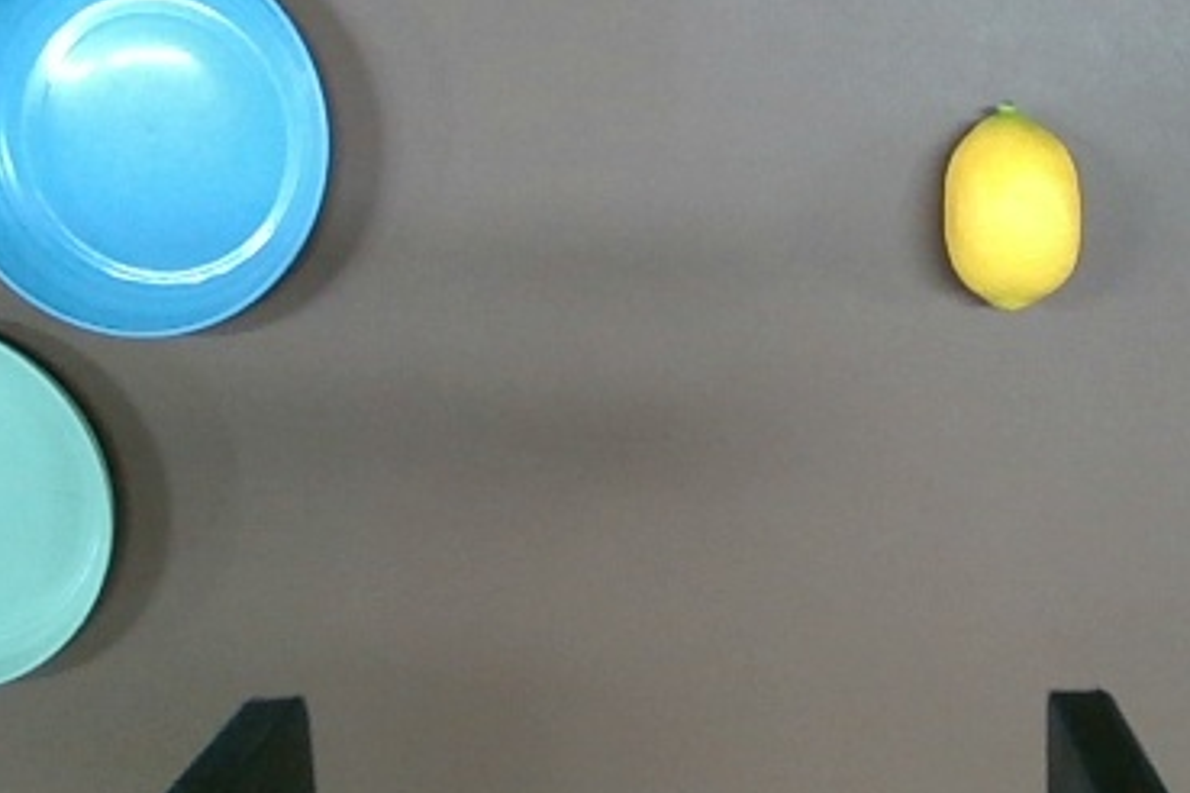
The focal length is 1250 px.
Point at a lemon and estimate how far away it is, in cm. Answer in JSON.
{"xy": [1011, 185], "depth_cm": 54.3}
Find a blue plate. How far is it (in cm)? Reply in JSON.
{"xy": [130, 107], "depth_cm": 60.5}
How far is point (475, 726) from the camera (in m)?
0.65
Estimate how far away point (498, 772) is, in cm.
65.0
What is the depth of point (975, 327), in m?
0.60
